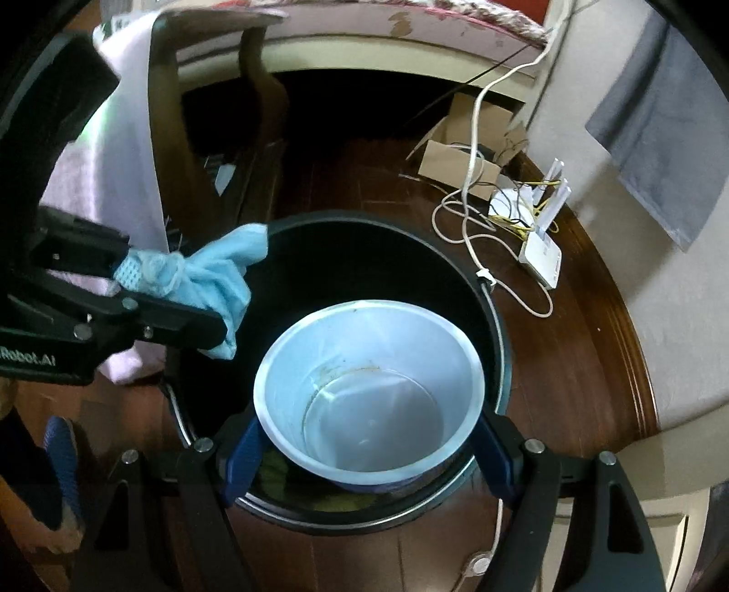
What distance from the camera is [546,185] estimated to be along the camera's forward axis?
0.613m

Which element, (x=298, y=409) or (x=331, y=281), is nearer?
(x=298, y=409)

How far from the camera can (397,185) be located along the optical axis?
2.138 feet

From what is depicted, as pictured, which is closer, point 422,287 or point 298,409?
point 298,409

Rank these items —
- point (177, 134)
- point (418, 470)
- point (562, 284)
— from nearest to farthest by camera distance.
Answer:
1. point (418, 470)
2. point (177, 134)
3. point (562, 284)

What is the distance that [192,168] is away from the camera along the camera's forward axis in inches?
7.54

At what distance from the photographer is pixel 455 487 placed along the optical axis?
13.2cm

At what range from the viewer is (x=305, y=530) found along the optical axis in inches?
4.45

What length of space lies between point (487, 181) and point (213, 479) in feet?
2.429

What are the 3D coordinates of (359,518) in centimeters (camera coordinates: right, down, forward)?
(-0.4, 10.8, 12.0)

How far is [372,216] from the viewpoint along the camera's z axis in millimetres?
232

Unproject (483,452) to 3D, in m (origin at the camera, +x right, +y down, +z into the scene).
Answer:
(0.041, 0.049, 0.084)

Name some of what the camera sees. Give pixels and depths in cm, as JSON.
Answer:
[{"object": "white paper cup", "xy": [365, 386], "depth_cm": 13.3}]

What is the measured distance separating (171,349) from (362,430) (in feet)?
0.465

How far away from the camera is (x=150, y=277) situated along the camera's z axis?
0.087m

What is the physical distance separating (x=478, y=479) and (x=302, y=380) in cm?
37.1

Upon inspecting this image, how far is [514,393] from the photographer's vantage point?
417mm

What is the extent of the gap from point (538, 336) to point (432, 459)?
51.0 cm
